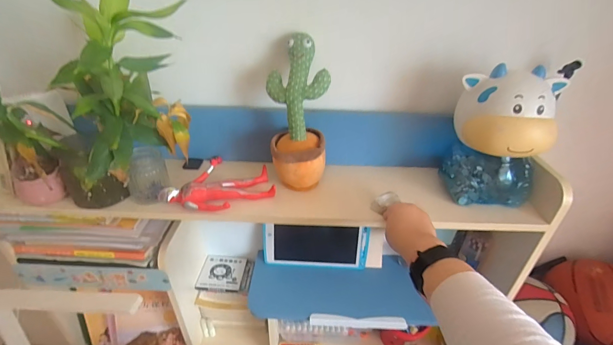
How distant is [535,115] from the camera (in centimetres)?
52.0

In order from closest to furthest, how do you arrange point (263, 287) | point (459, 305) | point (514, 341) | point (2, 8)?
point (514, 341) < point (459, 305) < point (2, 8) < point (263, 287)

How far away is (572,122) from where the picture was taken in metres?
1.006

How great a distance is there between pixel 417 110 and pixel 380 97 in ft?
0.322

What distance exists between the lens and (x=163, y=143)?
0.557 meters

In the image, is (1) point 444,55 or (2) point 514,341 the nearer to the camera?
(2) point 514,341

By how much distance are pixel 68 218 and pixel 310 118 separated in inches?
22.12

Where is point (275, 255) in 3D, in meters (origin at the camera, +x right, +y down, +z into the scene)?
(-0.089, 0.239, 0.889)

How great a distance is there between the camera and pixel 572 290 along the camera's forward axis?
0.835 m

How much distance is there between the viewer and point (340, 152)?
793 mm

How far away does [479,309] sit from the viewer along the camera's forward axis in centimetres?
33.1

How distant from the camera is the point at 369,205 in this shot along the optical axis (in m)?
0.617

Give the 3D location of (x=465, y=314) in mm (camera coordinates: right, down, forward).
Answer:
(174, 155, 337)

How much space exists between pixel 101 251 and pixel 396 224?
0.625 m

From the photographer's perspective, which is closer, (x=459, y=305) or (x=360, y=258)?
(x=459, y=305)

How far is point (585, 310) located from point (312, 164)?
0.827m

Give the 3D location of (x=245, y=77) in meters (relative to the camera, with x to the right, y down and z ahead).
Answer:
(-0.132, -0.205, 0.666)

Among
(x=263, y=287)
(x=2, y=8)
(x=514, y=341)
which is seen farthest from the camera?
(x=263, y=287)

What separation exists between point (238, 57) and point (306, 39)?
0.776 ft

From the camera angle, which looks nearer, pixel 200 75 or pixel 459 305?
pixel 459 305

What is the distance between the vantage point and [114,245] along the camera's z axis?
655 mm

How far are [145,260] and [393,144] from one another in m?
0.617

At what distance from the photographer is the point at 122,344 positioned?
0.873 meters
